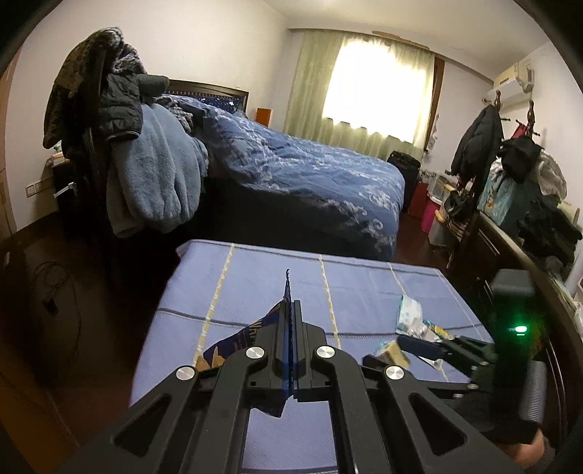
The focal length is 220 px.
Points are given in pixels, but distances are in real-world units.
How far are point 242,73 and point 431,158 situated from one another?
9.030 ft

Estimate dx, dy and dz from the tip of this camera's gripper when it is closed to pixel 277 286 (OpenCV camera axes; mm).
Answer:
(-14, 18, 195)

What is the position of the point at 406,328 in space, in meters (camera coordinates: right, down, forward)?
(0.174, 0.114, 0.279)

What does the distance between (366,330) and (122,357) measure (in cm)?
80.2

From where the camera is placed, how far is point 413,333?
0.889ft

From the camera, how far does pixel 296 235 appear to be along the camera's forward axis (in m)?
0.649

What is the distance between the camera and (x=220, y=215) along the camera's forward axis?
2.449ft

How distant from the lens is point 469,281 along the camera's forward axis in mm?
993

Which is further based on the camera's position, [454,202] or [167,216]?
[454,202]

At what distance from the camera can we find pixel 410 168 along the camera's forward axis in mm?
2348

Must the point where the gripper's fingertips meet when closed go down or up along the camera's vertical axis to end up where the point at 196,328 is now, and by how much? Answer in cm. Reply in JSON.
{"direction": "down", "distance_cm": 5.5}

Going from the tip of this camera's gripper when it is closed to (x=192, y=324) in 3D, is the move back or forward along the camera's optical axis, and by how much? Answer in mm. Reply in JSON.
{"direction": "forward", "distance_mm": 103}

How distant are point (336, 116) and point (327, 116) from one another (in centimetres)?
13.8

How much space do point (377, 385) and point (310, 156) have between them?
1.030m

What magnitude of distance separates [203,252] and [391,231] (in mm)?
477

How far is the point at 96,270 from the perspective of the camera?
29.32 inches

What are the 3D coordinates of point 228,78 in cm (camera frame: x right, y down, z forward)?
(-71.5, -208.9, 204.4)

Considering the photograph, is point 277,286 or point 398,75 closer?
point 277,286

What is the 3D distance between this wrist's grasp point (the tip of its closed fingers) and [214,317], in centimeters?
15.6

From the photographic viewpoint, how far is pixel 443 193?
194.6cm

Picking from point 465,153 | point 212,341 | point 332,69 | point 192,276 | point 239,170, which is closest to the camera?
point 212,341

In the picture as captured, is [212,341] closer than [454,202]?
Yes

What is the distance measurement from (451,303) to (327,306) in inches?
11.51

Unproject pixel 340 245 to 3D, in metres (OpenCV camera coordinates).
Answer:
(0.145, -0.014, 0.598)

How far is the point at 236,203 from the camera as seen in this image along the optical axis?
69.7cm

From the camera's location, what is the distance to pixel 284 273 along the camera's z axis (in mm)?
353

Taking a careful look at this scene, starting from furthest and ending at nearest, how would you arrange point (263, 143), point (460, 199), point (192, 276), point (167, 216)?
point (460, 199)
point (263, 143)
point (167, 216)
point (192, 276)
